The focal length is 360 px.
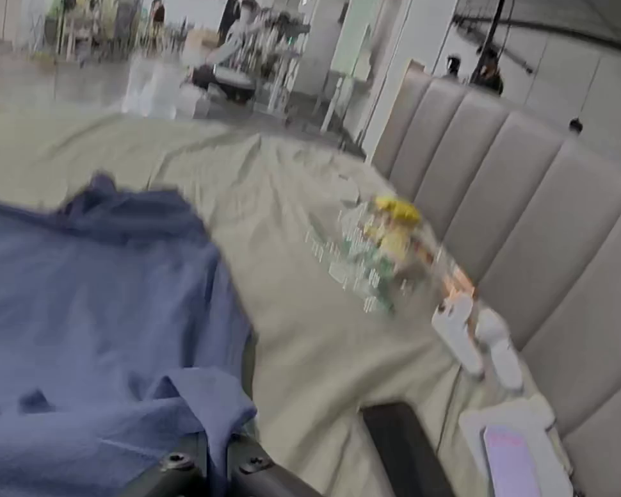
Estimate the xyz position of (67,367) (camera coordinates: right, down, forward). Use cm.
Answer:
(-20.0, 10.0, 24.5)

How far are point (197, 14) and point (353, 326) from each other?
7.122 metres

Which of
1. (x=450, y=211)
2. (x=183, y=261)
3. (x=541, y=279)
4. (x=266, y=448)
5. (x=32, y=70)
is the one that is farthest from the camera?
(x=32, y=70)

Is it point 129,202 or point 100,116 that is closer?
point 129,202

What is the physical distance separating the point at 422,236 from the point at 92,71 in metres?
4.782

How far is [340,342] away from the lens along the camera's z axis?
41.4 centimetres

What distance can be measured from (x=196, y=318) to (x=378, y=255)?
0.305 metres

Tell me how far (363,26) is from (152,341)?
13.467 ft

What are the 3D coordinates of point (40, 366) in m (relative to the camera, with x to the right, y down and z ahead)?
(-0.222, 0.097, 0.233)

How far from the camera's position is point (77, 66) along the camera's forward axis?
3878mm

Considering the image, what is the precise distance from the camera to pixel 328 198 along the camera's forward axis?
775mm

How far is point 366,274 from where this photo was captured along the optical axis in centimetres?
54.3

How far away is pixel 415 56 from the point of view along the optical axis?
2711mm

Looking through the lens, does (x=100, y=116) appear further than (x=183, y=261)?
Yes

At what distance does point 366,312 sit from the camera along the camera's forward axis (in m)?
0.482

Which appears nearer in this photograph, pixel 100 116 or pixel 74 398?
pixel 74 398

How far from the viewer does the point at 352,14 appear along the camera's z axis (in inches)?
152.63

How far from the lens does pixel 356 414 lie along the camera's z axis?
1.093 feet

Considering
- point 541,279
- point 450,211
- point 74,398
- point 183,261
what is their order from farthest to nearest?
point 450,211
point 541,279
point 183,261
point 74,398

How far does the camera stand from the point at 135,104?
288.2cm

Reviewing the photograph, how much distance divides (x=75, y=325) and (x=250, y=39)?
4102mm

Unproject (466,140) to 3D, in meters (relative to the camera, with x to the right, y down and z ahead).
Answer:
(0.353, -0.238, 0.757)

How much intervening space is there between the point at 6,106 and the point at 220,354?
0.971 metres
